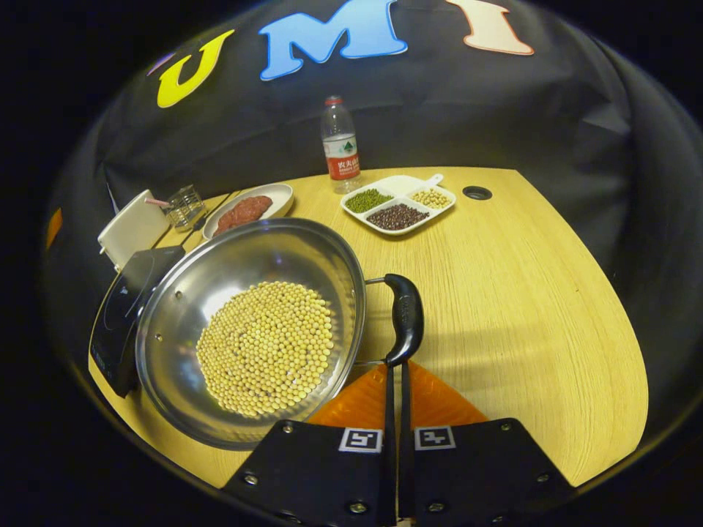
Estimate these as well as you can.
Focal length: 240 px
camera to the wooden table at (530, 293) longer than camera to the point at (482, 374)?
yep

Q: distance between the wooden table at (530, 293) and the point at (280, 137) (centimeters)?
~62.3 centimeters

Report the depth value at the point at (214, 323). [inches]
Close to 9.6 inches.

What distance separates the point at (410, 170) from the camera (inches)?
The camera is 18.9 inches from the point at (410, 170).

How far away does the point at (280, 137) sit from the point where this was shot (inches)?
That's 19.4 inches.

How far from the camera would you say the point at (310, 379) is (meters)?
0.179 meters or so.

